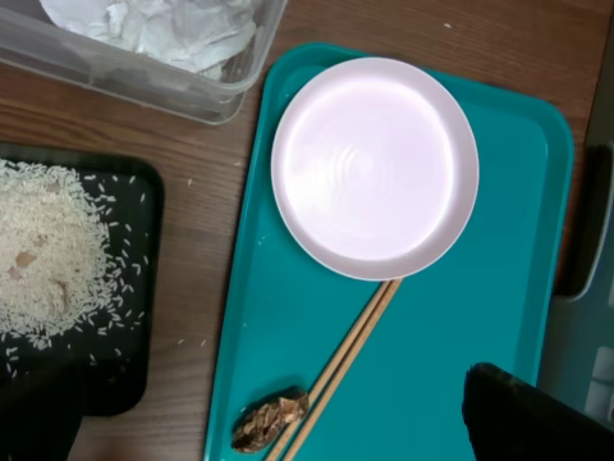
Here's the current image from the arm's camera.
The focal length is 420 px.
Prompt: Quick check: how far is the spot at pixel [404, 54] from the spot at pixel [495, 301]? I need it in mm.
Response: Around 247 millimeters.

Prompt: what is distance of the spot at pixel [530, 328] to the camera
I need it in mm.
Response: Roughly 416 millimeters.

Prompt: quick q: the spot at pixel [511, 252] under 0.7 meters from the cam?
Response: yes

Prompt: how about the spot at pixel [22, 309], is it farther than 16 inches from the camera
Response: no

